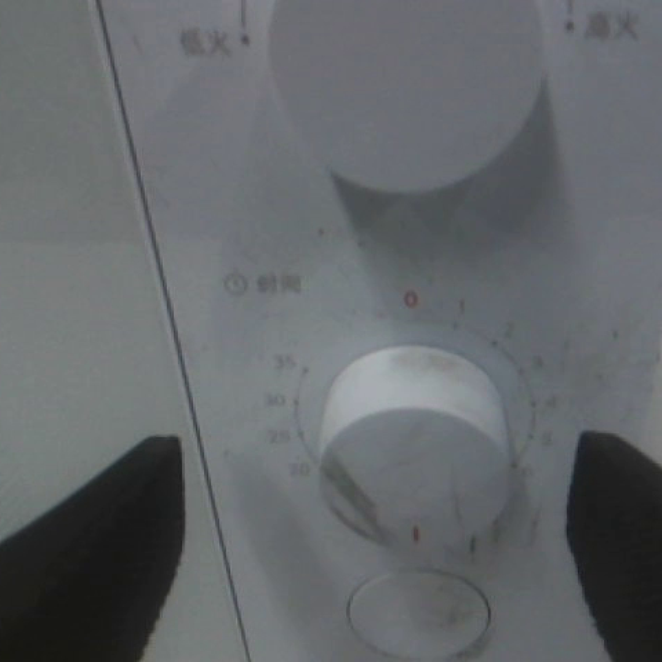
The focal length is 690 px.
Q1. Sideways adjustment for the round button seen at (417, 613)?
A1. 1.0 cm to the right

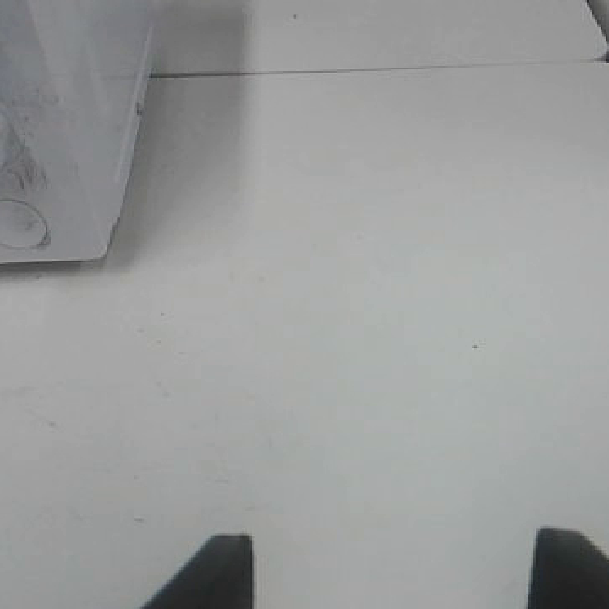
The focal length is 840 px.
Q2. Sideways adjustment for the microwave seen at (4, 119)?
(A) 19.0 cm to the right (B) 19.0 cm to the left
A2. (B)

